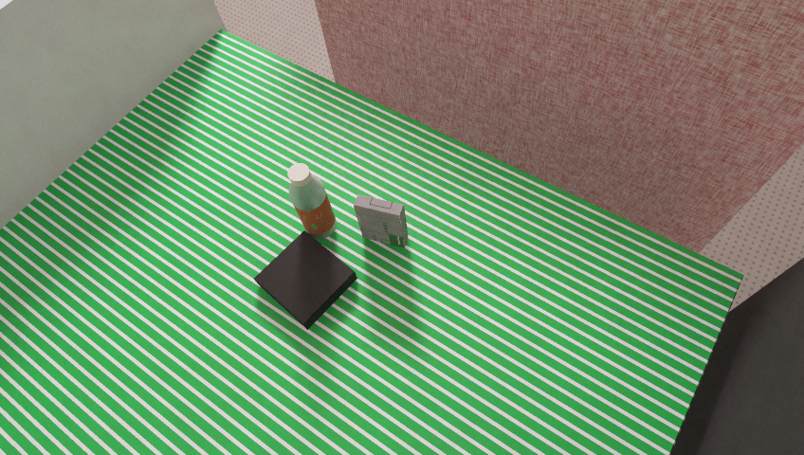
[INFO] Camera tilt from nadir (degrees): 29°
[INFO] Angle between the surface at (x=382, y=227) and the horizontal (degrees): 90°
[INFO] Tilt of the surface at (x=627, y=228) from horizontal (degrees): 0°
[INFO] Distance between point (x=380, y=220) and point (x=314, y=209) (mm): 97 mm
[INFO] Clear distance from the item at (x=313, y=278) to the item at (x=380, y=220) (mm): 56 mm
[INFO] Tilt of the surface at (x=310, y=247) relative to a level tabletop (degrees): 0°
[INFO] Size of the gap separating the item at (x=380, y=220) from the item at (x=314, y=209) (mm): 48 mm
